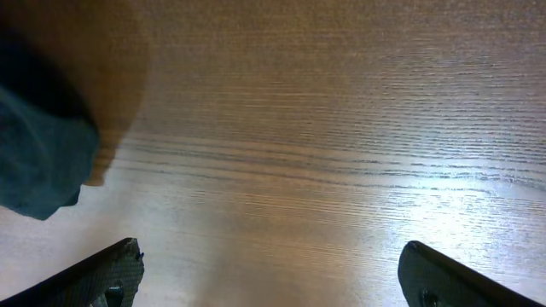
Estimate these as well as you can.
lateral correction for the black garment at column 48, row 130	Left.
the black garment depth along approach from the jaw tips	0.115 m.
the black garment vert. offset from the tool axis, wrist cam	Up: 0.003 m.
